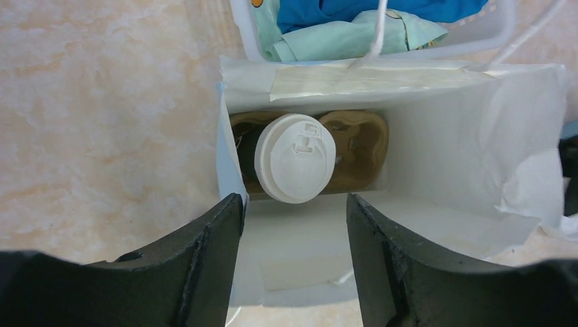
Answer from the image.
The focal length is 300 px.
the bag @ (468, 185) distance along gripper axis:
64 millimetres
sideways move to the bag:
right 148 millimetres
